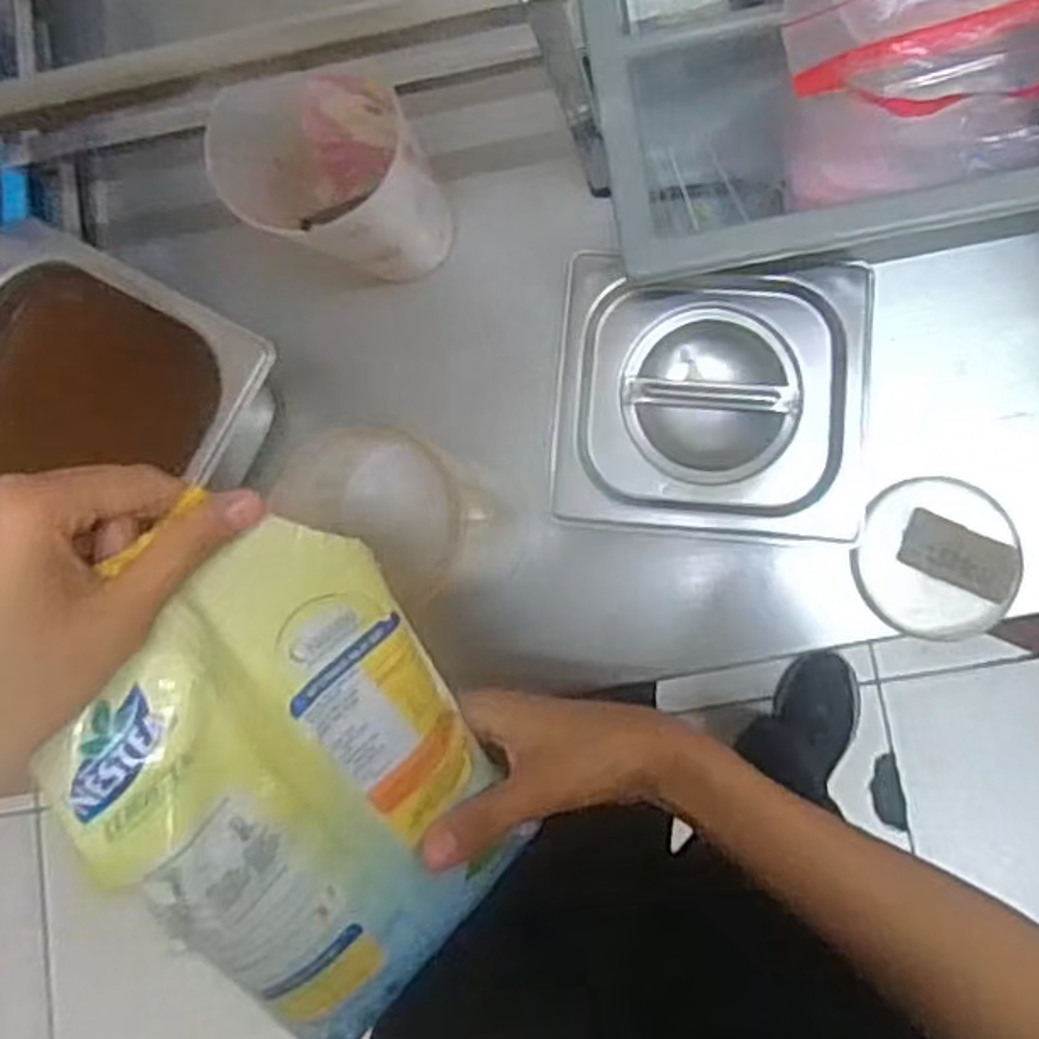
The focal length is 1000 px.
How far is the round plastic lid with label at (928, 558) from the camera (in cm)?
55.5
